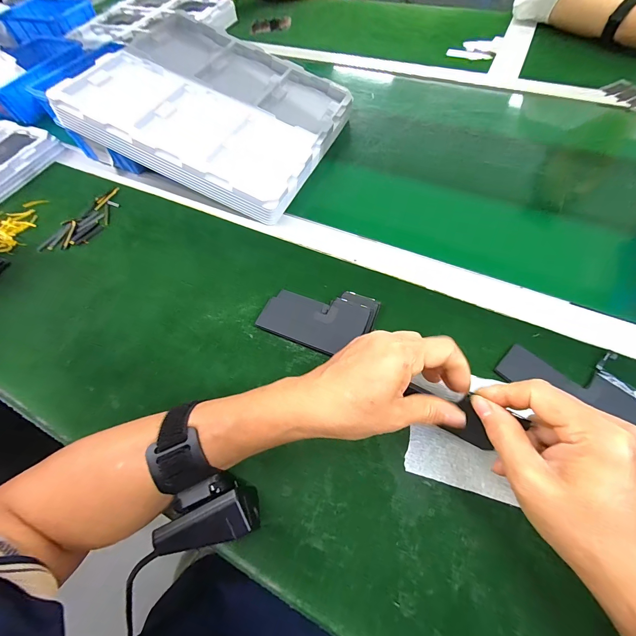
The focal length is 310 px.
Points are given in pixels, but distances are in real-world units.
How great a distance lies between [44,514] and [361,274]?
1.076 feet

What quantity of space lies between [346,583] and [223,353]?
0.714ft

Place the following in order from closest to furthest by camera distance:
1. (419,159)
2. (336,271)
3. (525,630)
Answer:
(525,630) → (336,271) → (419,159)

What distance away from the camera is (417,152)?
1.525 feet

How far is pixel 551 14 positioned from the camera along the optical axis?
23.99 inches

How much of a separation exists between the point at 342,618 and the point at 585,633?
15.9 centimetres

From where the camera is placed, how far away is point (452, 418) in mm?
227

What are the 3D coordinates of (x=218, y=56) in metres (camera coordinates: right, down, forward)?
(-0.154, -0.404, 0.478)

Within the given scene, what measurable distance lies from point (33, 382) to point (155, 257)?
0.614ft

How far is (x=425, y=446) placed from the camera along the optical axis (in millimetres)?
263

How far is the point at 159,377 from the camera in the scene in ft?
1.015

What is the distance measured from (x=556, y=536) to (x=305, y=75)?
61.8 cm

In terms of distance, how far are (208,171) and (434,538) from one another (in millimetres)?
442

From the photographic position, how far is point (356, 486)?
25.3 centimetres

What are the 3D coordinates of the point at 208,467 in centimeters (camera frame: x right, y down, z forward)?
(-7.7, 10.5, 21.9)

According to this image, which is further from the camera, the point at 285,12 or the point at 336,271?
the point at 285,12

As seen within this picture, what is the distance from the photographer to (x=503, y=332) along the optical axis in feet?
1.024

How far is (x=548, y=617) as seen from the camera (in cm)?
20.8

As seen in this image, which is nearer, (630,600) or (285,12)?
(630,600)

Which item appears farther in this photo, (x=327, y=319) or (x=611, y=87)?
(x=611, y=87)

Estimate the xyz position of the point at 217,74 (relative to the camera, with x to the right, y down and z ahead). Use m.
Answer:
(-0.151, -0.366, 0.464)

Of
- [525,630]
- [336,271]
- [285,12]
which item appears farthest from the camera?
[285,12]

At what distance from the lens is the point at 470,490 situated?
0.246m
